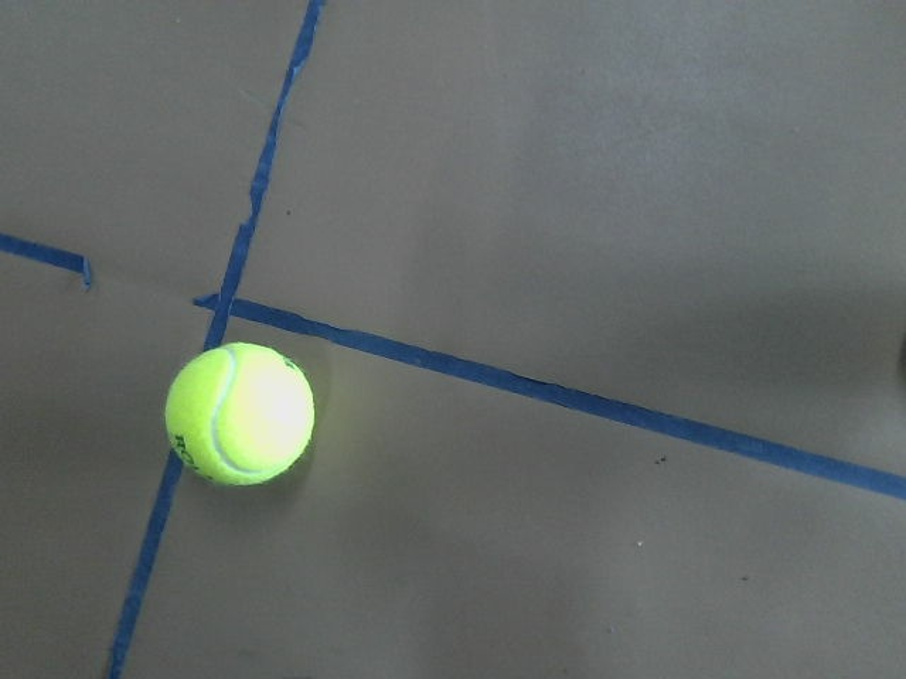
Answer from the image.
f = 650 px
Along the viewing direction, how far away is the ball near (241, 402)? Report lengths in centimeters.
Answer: ~29.0 cm.
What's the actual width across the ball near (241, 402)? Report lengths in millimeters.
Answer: ~66 mm.
